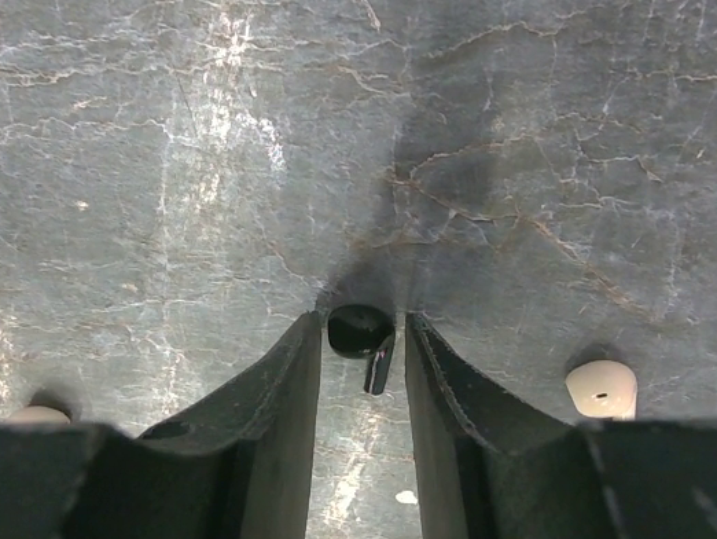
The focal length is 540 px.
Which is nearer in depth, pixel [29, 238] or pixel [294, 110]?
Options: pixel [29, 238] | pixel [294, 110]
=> pixel [294, 110]
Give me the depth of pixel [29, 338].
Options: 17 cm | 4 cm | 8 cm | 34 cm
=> 17 cm
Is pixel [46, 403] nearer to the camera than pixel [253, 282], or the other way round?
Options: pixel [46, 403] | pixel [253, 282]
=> pixel [253, 282]
